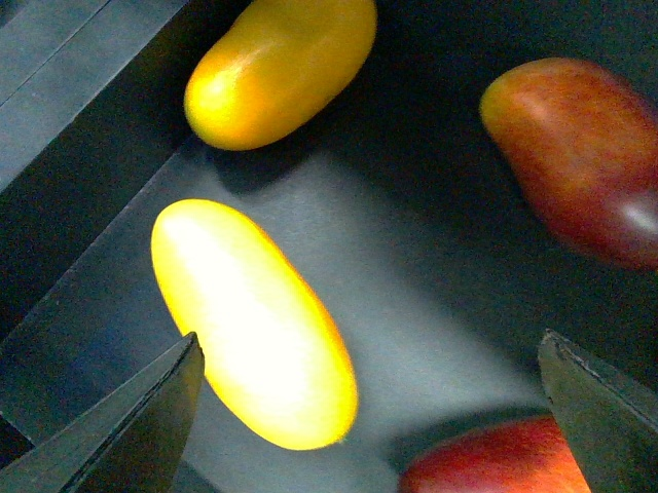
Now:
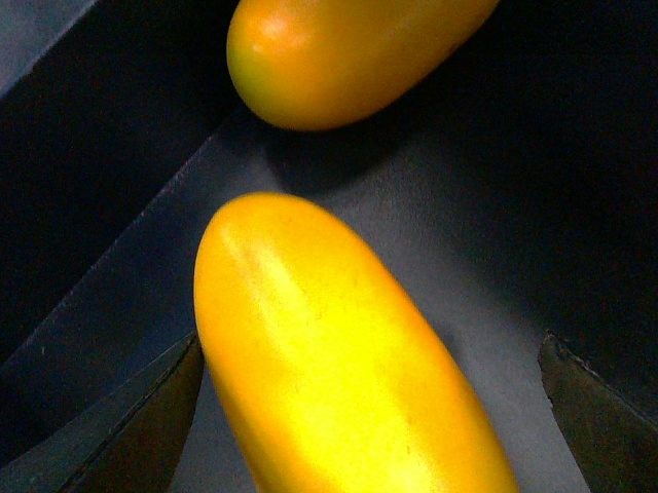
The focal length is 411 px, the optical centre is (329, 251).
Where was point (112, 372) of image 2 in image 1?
[106, 320]
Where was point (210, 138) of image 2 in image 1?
[173, 154]
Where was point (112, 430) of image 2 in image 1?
on the gripper
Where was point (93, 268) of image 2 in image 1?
[88, 248]
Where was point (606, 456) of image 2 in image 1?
on the gripper
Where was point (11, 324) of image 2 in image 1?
[32, 287]
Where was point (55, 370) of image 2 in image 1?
[63, 321]
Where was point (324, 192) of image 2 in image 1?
[252, 190]
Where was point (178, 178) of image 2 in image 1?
[150, 182]
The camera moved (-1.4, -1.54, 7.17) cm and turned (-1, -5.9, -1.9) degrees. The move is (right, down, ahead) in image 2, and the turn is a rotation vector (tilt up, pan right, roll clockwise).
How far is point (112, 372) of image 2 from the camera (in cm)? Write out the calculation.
Match in image 1: (106, 320)
Lens distortion: small
Without the rotation = (106, 320) rotated by (1, 5.9, 1.9) degrees = (157, 303)
Shift in y = 303 − 372 = -69 px
Pixels from centre = 303 − 251 = 52 px
Depth = (focal length × move down − pixels from centre × move ahead) ÷ shift = (411 × (-1.54) − 52 × 7.17) ÷ (-69) = (-632.94 − 372.84) ÷ (-69) = -1005.78 ÷ (-69) = 14.6 cm
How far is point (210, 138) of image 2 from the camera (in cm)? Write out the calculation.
Match in image 1: (173, 154)
Lens distortion: small
Without the rotation = (173, 154) rotated by (1, 5.9, 1.9) degrees = (222, 145)
Shift in x = 222 − 210 = 12 px
Pixels from centre = 222 − 329 = -107 px
Depth = (focal length × move right − pixels from centre × move ahead) ÷ shift = (411 × (-1.4) − (-107) × 7.17) ÷ 12 = (-575.4 − (-767.19)) ÷ 12 = 191.79 ÷ 12 = 16.0 cm
